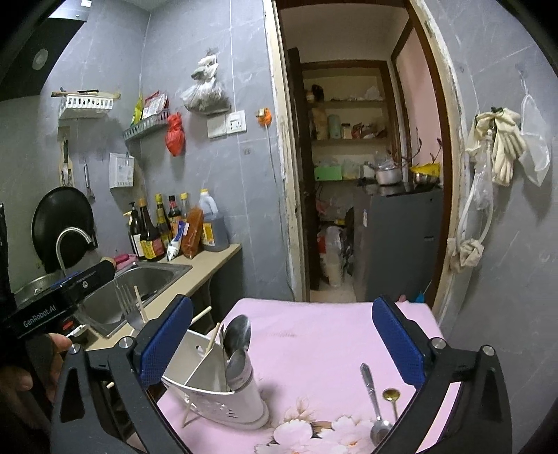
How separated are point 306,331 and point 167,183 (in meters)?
0.904

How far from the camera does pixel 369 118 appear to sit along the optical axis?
68.09 inches

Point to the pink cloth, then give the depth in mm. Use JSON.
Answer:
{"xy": [324, 335], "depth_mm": 370}

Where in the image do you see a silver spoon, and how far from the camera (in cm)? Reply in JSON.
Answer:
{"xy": [375, 409], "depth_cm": 20.7}

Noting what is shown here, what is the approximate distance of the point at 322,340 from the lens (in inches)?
14.20

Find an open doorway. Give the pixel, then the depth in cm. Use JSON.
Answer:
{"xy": [356, 175], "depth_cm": 184.6}

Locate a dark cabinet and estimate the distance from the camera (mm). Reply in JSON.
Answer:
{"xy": [398, 241], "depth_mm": 1095}

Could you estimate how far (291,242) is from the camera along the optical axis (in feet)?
2.832

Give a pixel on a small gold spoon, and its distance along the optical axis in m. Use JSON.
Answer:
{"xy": [392, 398], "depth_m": 0.214}

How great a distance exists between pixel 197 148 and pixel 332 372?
35.68 inches

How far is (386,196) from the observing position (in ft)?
3.414

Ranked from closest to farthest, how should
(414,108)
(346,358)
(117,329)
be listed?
1. (346,358)
2. (117,329)
3. (414,108)

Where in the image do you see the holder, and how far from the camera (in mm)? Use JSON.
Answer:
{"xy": [223, 395], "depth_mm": 157}

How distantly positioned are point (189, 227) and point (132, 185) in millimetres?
389

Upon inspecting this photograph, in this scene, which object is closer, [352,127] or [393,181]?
[393,181]

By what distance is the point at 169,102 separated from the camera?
0.771m

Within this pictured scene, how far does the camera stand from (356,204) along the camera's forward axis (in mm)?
1435

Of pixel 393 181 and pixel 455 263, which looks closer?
pixel 455 263

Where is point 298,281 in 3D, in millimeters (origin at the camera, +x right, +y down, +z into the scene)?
(75, 197, 914)

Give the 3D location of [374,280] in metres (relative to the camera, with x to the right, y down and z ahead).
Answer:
(0.576, 0.272, 1.206)

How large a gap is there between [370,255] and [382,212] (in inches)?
10.42

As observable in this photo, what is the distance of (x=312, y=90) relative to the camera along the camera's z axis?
170.8 cm

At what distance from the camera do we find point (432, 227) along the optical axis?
1029 millimetres
